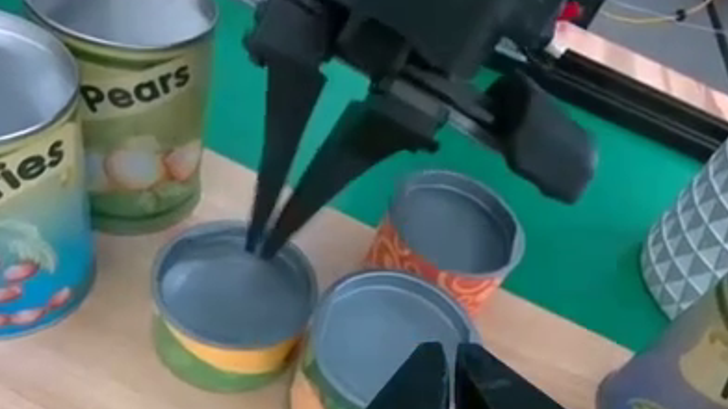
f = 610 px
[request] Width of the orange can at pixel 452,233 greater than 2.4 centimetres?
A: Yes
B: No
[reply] A
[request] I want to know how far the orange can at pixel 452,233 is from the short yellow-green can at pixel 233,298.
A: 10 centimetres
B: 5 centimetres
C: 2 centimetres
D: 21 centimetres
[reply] A
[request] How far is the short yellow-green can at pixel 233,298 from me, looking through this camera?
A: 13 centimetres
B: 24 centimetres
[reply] B
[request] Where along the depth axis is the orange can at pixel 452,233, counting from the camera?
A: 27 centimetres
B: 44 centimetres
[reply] A
